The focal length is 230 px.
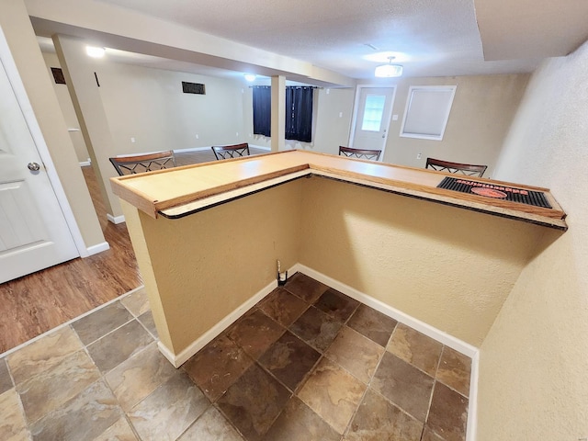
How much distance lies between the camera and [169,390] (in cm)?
122

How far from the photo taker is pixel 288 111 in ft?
23.9

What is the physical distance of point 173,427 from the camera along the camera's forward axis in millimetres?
1082

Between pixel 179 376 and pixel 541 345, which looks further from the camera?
pixel 179 376

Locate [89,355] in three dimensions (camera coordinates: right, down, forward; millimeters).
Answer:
(-1213, 799, 1366)

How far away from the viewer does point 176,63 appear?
494cm

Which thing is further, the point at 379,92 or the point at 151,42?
the point at 379,92

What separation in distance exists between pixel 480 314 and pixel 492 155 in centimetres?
471

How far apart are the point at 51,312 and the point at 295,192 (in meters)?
1.95

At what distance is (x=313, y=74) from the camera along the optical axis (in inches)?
168

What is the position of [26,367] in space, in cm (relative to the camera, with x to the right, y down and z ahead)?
(-150, 82, 129)

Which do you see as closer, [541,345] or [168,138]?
[541,345]

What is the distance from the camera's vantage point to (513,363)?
0.93 meters

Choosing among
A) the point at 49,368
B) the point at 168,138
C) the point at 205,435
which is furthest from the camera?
the point at 168,138

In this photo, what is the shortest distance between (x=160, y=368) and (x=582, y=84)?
8.36 feet

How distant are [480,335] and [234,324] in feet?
5.12

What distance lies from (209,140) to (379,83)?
5.44 metres

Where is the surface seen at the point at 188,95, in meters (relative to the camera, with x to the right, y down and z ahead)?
(-3.11, -3.71, 6.81)

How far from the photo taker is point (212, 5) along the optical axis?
187 centimetres

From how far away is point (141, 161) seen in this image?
1.78 m

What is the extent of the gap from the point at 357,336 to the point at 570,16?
5.96 feet

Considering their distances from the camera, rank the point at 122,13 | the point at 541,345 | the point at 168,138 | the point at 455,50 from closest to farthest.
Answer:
the point at 541,345
the point at 122,13
the point at 455,50
the point at 168,138

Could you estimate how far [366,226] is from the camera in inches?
62.9
